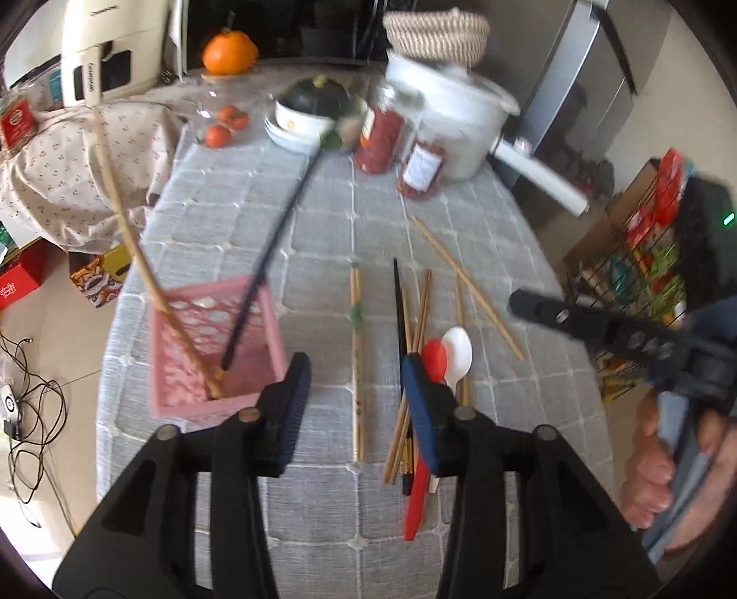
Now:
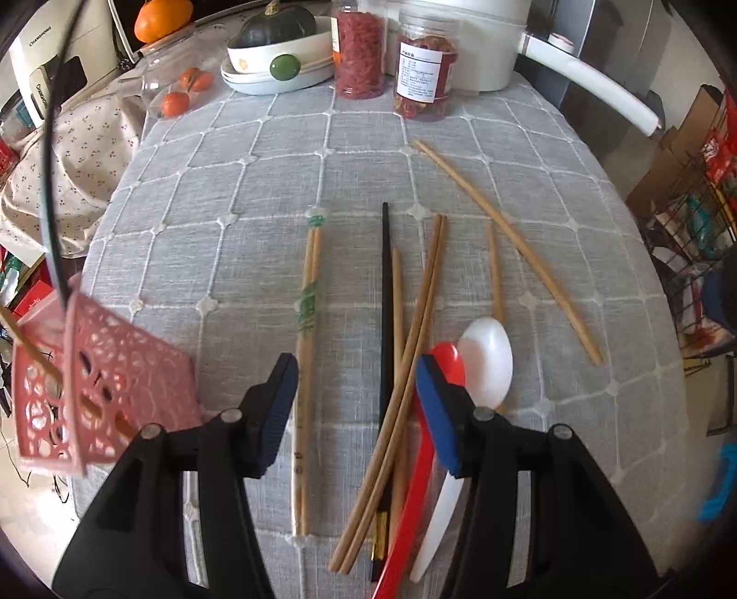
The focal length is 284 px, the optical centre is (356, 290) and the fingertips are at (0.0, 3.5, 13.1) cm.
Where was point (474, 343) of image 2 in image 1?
[450, 341]
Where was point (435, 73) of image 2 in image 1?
[433, 171]
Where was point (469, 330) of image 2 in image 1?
[447, 333]
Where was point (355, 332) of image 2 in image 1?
[383, 333]
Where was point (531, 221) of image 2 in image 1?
[481, 276]
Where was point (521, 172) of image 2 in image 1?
[478, 243]
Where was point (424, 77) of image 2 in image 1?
[425, 172]
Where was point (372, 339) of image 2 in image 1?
[393, 338]
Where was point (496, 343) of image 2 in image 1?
[462, 342]
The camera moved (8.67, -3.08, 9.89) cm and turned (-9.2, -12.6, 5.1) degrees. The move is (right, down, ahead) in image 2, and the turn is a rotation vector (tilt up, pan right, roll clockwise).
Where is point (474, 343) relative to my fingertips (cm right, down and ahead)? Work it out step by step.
Same point in image 1: (450, 341)
Lens distortion: small
Corrected for the turn = (450, 341) rotated by (9.2, 12.6, -5.1) degrees = (527, 285)
Disparity in y = 285 - 343 = -58 px
Pixels from centre = 285 - 290 = -5 px
Depth = (focal length * move down - pixels from centre * move ahead) / disparity = (284 * (-3.08) - (-5) * 9.89) / (-58) = (-874.72 - (-49.45)) / (-58) = -825.27 / (-58) = 14.2 cm
Right of the camera ~ 6.4 cm
Down from the camera ~ 2.9 cm
Offset = (right, down, depth) - fingertips = (6.4, 2.9, 14.2) - (0.0, 3.5, 13.1) = (6.4, -0.6, 1.1) cm
If I closed now, would that point be between the fingertips? no
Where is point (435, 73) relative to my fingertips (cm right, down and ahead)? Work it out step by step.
Same point in image 1: (433, 171)
Lens distortion: too large to triangulate
Estimated depth ~ 19.0 cm
Right of the camera ~ 7.1 cm
Down from the camera ~ -19.3 cm
Offset = (right, down, depth) - fingertips = (7.1, -19.3, 19.0) - (0.0, 3.5, 13.1) = (7.1, -22.8, 5.9) cm
If I closed now, would that point be between the fingertips? no
